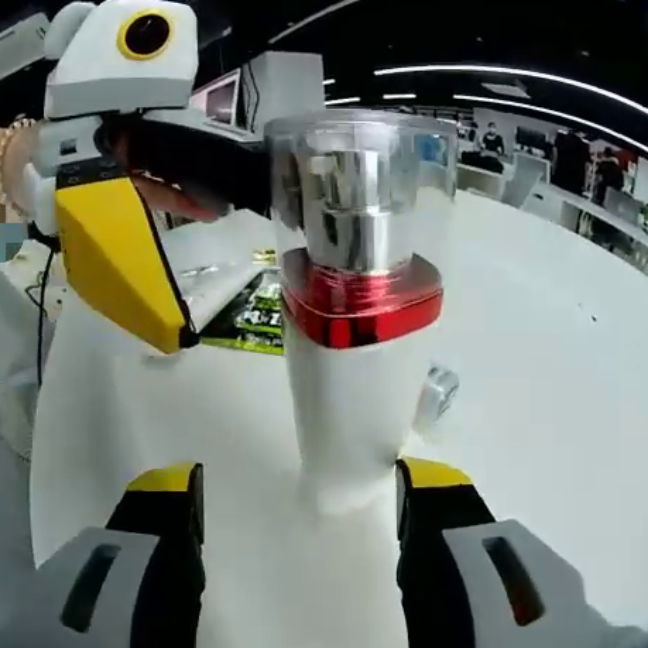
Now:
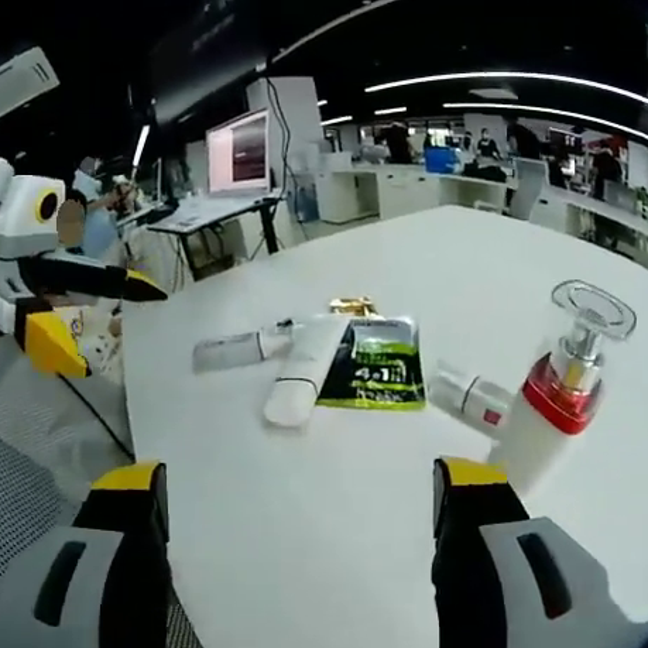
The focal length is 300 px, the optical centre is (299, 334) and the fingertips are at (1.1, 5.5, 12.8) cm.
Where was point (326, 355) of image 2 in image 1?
[217, 294]
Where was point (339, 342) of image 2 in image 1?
[243, 287]
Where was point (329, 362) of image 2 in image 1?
[223, 303]
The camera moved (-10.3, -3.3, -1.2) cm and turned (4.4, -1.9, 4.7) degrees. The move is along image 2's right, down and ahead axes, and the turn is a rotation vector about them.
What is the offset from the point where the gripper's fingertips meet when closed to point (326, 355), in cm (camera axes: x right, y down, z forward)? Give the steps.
Same point in image 1: (217, 294)
Lens distortion: small
Without the rotation = (217, 294) rotated by (-4.4, 1.9, -4.7) degrees = (226, 324)
Parallax in x = 226 - 326 = -100 px
Pixels from centre = 226 - 299 = -73 px
Depth = (focal length * move right - pixels from centre * move ahead) / parallax = (300 * (-10.3) - (-73) * (-1.2)) / (-100) = (-3090 - 87.6) / (-100) = -3177.6 / (-100) = 31.8 cm
Right of the camera = (x - centre x) * depth / focal length = (326 - 299) * 31.8 / 300 = 2.9 cm
Down from the camera = (y - centre y) * depth / focal length = (355 - 334) * 31.8 / 300 = 2.2 cm
From the fingertips = (right, down, depth) - fingertips = (2.9, 2.2, 31.8) - (1.1, 5.5, 12.8) = (1.8, -3.3, 19.0) cm
Between the fingers? no
